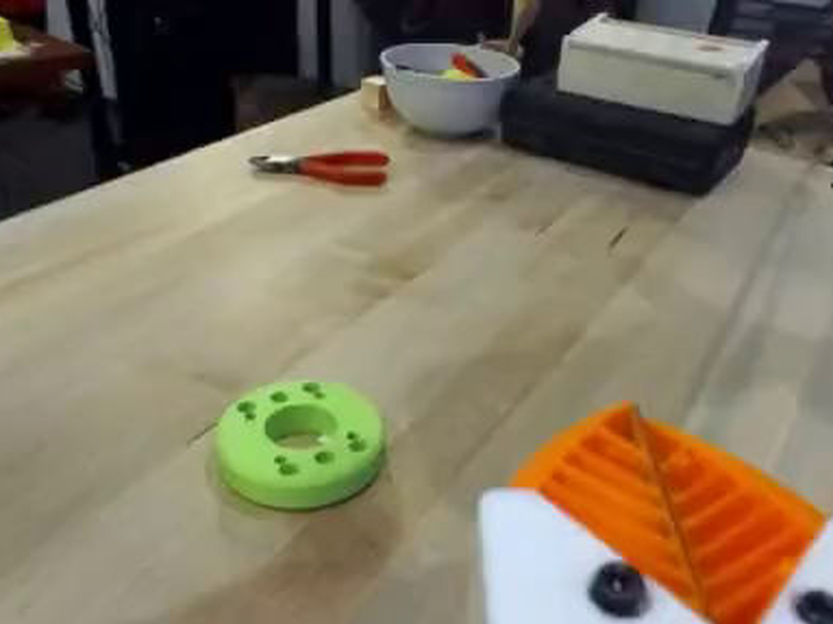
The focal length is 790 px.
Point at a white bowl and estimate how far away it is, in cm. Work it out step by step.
Location: (451, 107)
Edges: (390, 90), (505, 90)
Apparent size = 505 - 390 = 115 px
Physical size ≈ 12.2 cm
Distance from the camera = focal length × physical size / apparent size = 790 × 12.2 / 115 = 83.8 cm
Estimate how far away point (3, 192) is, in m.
2.83
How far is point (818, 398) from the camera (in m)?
0.51
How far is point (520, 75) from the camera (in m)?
0.88
